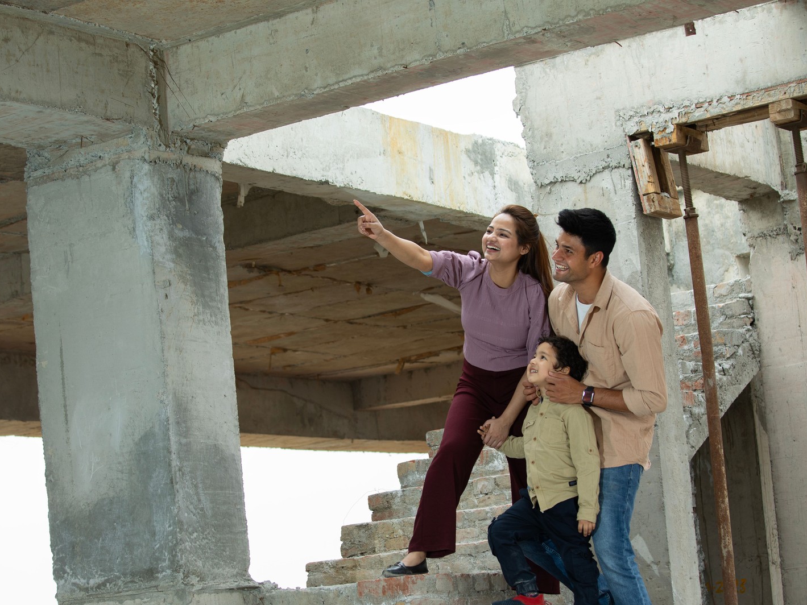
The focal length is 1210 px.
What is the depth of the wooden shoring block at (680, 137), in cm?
754.3
